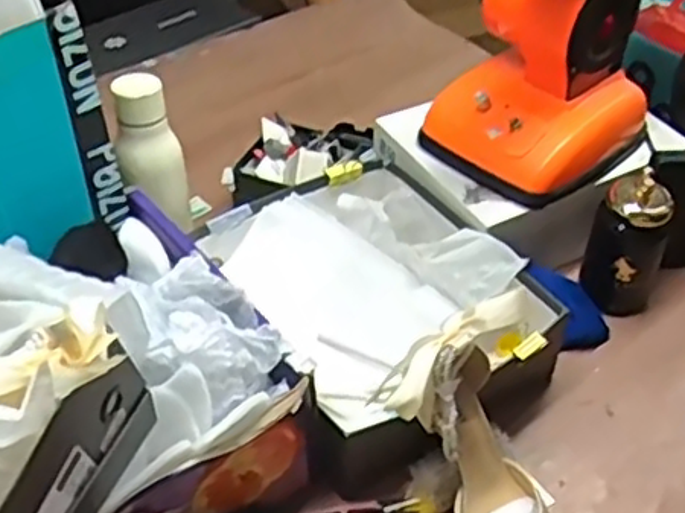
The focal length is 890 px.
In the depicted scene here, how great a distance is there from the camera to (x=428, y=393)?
2.271ft

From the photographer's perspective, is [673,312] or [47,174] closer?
[47,174]

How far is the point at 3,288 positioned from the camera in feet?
1.894

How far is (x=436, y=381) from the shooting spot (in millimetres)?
683

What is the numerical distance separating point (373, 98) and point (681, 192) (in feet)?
1.520

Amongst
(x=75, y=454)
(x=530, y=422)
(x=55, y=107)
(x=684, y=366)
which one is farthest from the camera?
(x=684, y=366)

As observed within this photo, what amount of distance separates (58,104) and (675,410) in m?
0.642

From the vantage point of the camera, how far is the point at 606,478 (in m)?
0.800

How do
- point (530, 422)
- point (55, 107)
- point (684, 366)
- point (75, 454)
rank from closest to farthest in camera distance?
point (75, 454) < point (55, 107) < point (530, 422) < point (684, 366)

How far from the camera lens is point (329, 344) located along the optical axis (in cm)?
87.7

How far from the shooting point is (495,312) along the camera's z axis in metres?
0.691

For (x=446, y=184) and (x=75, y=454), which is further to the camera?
(x=446, y=184)

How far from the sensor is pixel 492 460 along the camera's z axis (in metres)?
0.749

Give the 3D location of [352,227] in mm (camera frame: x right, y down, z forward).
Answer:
(11, -30, 932)

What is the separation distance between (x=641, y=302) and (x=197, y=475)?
51.5 centimetres

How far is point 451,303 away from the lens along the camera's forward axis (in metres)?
0.883

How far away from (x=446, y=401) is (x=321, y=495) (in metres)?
0.165

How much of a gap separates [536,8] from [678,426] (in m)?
0.438

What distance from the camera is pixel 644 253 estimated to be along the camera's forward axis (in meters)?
0.891

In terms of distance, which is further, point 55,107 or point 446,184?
point 446,184

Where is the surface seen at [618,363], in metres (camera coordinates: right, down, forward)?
(0.285, 0.110, 0.899)

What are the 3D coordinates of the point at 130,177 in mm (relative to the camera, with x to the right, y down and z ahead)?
(-203, -76, 880)

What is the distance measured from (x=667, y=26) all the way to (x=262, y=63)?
569 millimetres
